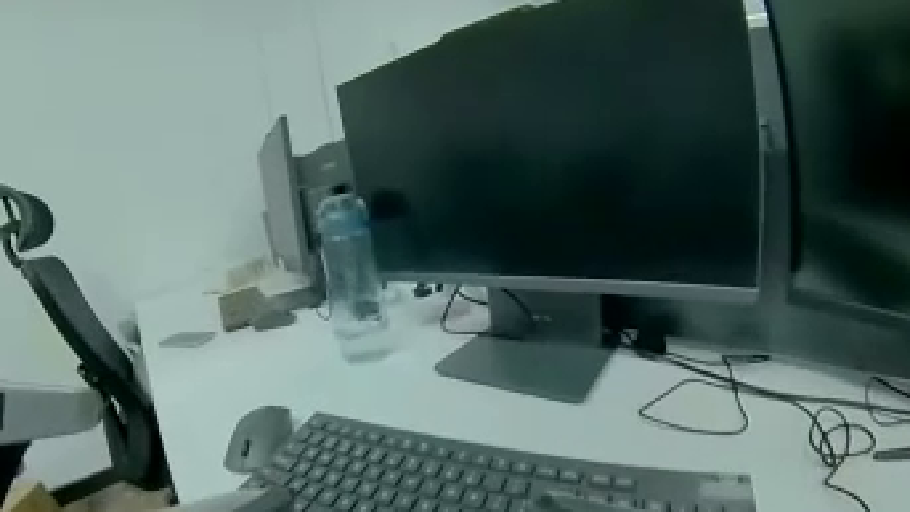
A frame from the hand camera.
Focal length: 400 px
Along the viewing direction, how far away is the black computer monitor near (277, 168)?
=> 0.848 m
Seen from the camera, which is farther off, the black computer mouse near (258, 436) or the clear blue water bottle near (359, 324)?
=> the clear blue water bottle
